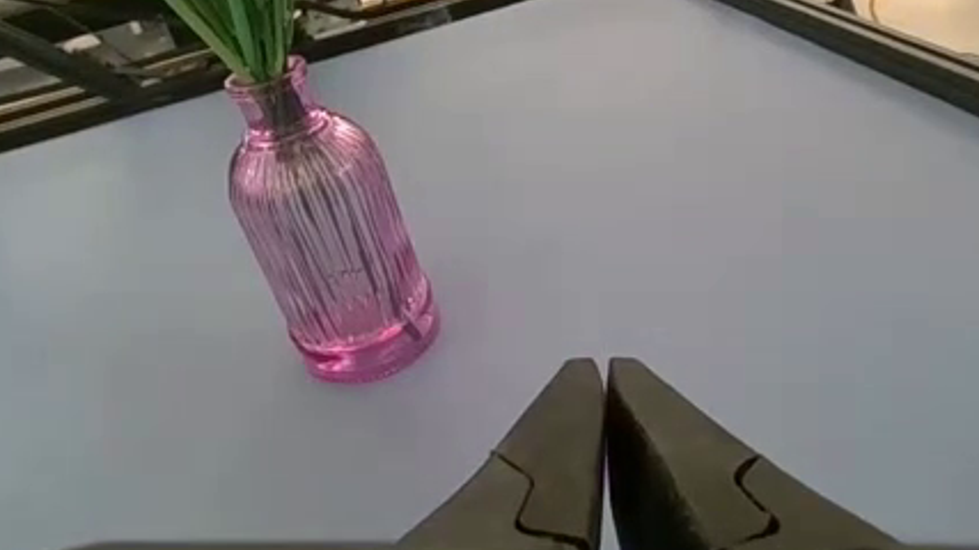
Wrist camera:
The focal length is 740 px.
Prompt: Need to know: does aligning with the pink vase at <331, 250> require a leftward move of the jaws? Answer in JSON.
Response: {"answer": true}

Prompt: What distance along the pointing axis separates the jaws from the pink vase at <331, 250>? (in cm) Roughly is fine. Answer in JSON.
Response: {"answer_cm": 17}

